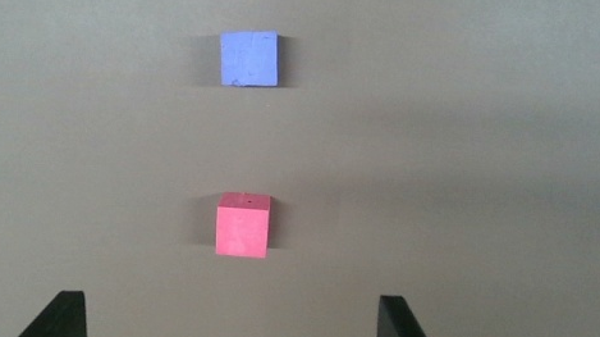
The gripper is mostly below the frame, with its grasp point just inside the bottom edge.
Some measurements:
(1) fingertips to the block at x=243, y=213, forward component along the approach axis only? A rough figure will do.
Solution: 0.41 meters
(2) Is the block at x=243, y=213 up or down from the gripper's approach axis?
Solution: down
